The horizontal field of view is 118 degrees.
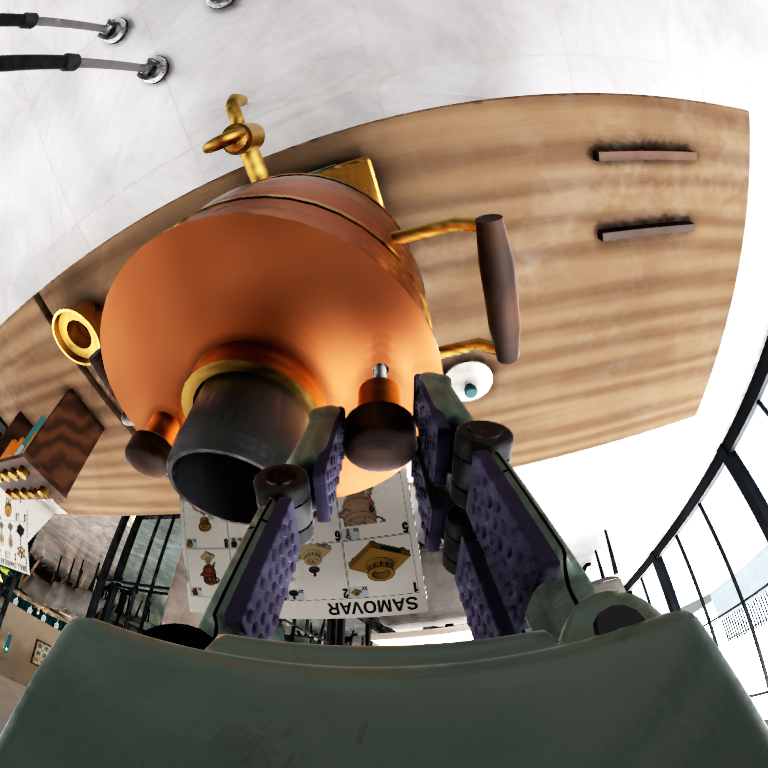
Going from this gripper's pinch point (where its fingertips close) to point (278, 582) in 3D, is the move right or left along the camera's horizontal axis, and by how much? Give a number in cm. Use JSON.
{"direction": "left", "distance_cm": 2.2}

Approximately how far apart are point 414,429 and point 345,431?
25 mm

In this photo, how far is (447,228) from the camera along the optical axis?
18.1cm

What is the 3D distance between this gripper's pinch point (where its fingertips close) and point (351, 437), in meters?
0.011

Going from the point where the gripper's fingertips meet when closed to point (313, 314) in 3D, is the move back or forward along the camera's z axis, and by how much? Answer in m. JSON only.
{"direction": "forward", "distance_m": 0.024}

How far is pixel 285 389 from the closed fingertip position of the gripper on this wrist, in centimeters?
5.5

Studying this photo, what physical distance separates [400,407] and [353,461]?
0.027 metres

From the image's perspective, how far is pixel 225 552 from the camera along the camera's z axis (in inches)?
21.11

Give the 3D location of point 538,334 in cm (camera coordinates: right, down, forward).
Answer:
(21.2, -6.8, 47.7)

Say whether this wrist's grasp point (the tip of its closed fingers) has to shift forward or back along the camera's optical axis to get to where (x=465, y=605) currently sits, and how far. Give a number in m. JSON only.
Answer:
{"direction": "back", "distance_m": 0.046}

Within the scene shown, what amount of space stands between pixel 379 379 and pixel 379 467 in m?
0.037

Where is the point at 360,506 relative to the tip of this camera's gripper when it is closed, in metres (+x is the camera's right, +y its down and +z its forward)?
(-0.032, 0.154, 0.388)

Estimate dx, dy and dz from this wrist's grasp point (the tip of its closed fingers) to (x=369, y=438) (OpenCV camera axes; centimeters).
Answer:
(-0.3, -0.4, 0.0)

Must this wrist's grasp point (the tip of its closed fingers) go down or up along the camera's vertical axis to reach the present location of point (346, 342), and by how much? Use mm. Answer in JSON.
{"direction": "up", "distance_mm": 41}

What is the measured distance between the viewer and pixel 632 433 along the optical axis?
61.7cm

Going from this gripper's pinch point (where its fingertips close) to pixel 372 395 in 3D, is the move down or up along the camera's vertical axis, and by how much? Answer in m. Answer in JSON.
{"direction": "up", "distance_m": 0.018}

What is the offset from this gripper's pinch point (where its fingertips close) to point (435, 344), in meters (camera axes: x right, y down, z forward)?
(0.024, -0.040, 0.034)

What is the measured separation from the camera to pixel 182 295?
0.472ft

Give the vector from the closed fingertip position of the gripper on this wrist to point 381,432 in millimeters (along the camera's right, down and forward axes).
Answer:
(1, -6, -1)

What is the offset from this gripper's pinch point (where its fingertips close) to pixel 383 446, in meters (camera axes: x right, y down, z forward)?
(0.001, -0.001, 0.001)
